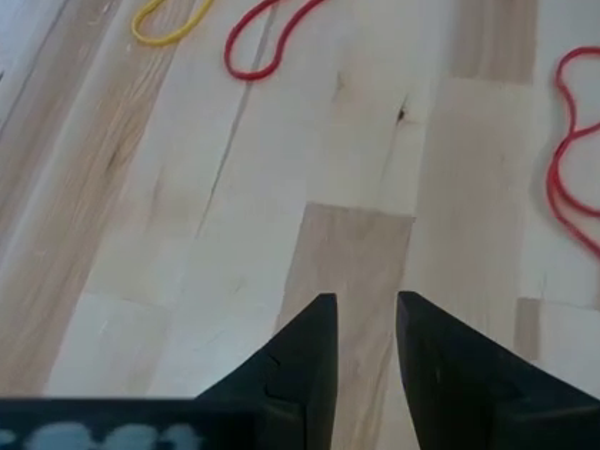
The depth of the surface at [89, 10] is 0.267 meters.
The depth of the surface at [159, 177] is 0.219 meters.
The depth of the surface at [43, 242] is 0.216 meters.
The depth of the surface at [533, 346] is 0.165 meters.
The depth of the surface at [182, 60] is 0.243 meters.
The depth of the surface at [562, 36] is 0.211 meters.
Seen from the camera, the surface at [406, 286] lies at a depth of 0.181 meters.
A string stretched from the surface at [562, 36] to the surface at [406, 286] would measure 0.143 meters.
